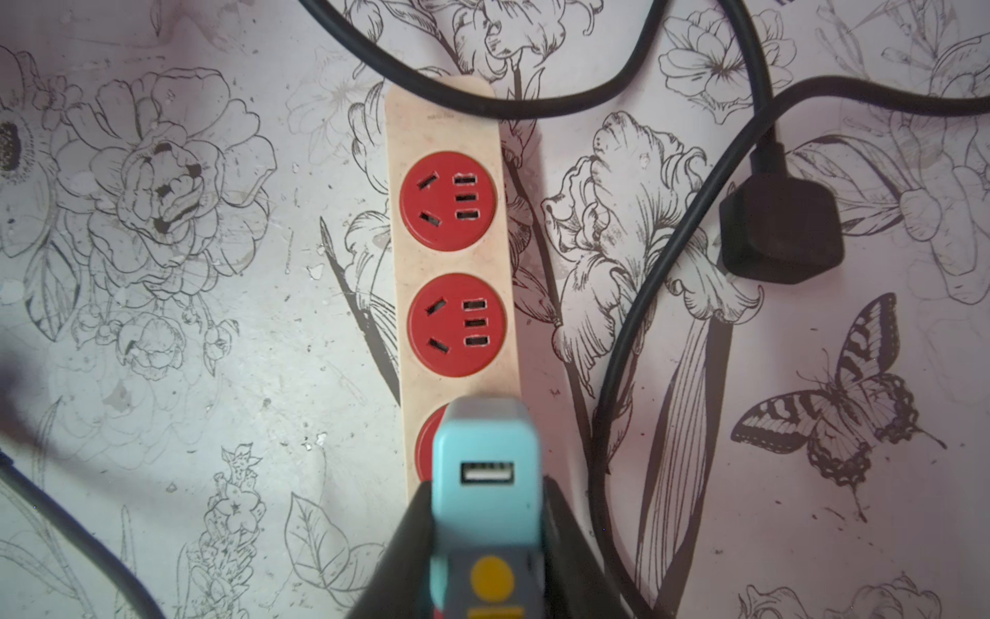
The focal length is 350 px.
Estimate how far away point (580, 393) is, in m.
0.159
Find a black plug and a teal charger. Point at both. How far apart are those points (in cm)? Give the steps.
Black plug: at (781, 226), depth ≈ 12.7 cm
Teal charger: at (486, 499), depth ≈ 7.9 cm
Offset across the image ≈ 12.8 cm
Depth offset = 12.7 − 7.9 = 4.8 cm
Distance = √(offset across the image² + depth offset²) = √(12.8² + 4.8²) = 13.7 cm
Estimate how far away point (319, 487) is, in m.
0.157
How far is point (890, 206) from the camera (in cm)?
16.5
